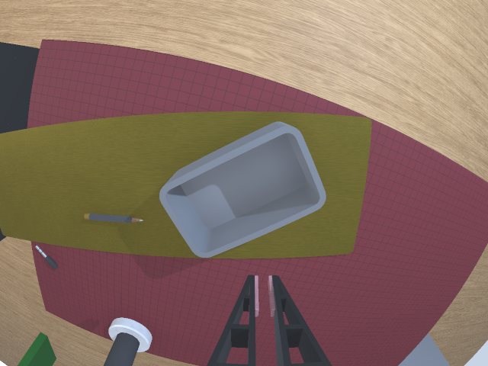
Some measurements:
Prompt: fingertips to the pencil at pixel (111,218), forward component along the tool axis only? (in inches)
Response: about 6.8 inches

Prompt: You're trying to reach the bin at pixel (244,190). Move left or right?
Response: left

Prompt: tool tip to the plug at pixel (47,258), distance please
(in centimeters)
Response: about 44.0 centimeters

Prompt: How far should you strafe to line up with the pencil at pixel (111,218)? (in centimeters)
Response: left by 20.8 centimeters

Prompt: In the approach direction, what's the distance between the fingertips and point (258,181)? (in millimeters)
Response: about 186 millimeters

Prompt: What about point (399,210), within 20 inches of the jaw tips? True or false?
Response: true

